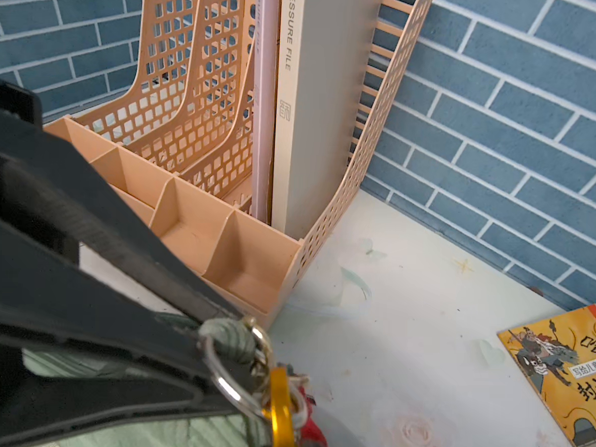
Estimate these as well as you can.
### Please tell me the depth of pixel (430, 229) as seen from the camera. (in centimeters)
It's roughly 61.1 centimeters from the lens.

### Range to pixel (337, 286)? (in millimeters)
455 millimeters from the camera.

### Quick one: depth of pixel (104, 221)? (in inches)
Somewhere near 3.1 inches.

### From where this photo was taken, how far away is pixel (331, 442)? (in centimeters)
It's about 31.7 centimeters away.

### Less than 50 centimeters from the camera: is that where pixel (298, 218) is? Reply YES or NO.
YES

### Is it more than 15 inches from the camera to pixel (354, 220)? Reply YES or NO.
YES

